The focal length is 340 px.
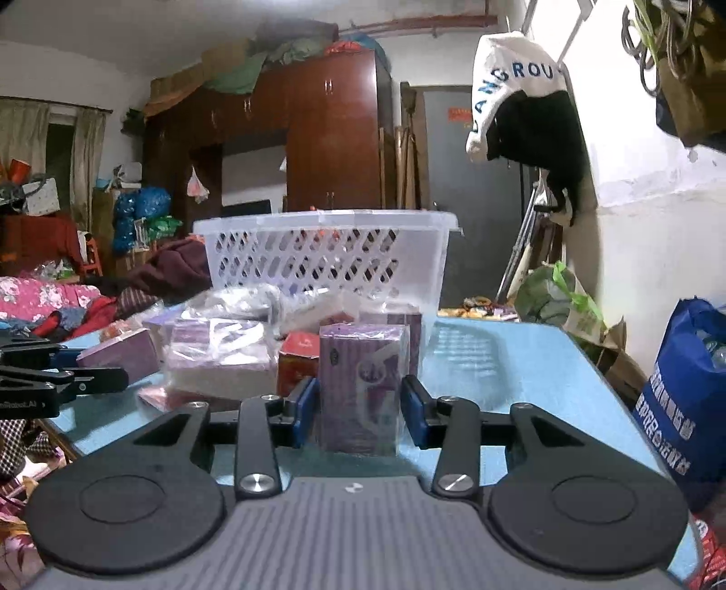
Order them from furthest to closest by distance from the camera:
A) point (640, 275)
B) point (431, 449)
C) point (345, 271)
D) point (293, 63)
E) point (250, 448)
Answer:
point (293, 63) → point (640, 275) → point (345, 271) → point (431, 449) → point (250, 448)

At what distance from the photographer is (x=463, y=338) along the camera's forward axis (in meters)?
0.35

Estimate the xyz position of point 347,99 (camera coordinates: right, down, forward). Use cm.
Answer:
(-9.4, -159.0, 229.9)

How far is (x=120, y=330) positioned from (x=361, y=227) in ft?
0.77

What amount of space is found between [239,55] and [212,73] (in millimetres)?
348

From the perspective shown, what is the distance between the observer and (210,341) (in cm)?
17.9

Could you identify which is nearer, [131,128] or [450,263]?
[450,263]

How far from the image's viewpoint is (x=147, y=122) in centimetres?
290.1

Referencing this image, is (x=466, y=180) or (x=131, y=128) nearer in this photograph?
(x=466, y=180)

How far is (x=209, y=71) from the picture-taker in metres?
2.56

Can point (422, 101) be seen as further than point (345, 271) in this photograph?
Yes

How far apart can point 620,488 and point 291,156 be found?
2843 mm

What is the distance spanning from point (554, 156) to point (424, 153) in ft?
5.66

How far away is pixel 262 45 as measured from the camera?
2441 millimetres

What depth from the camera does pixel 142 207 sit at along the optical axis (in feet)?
8.90

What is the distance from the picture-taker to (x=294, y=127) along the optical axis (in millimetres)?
2468

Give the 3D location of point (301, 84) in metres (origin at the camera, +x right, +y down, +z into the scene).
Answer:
(-0.481, -1.825, 2.362)

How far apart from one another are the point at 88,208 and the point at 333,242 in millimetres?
3992

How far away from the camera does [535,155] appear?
1056mm

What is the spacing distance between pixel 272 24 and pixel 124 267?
2.79 m

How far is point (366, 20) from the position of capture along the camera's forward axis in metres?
2.44

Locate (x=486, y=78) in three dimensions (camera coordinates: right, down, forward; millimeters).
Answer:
(483, -854, 1009)

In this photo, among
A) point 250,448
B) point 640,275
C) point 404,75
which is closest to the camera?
point 250,448
